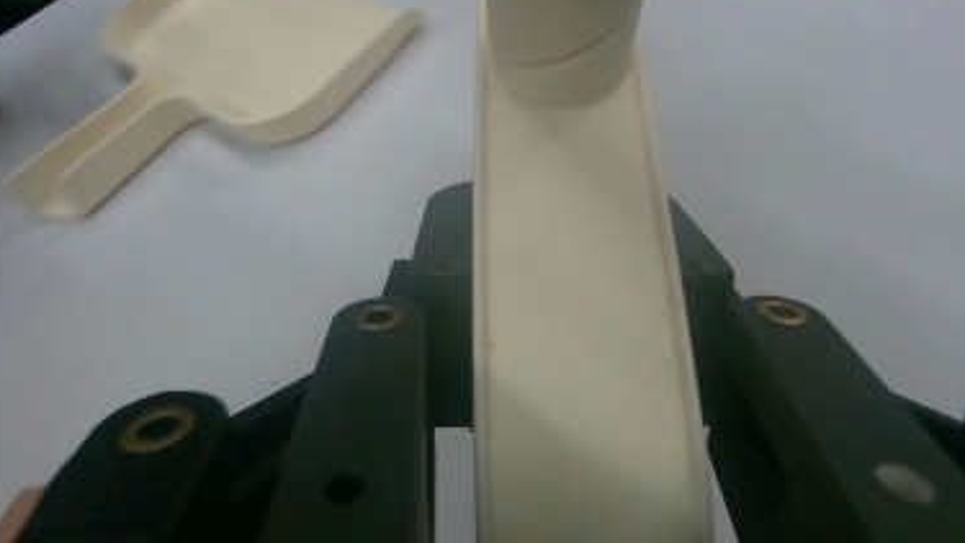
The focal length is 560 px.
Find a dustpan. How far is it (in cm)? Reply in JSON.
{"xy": [250, 47], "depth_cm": 30.1}
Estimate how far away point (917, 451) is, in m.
0.051
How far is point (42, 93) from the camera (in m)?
0.320
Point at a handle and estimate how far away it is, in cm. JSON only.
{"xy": [65, 181], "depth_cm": 24.4}
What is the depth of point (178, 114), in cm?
26.8
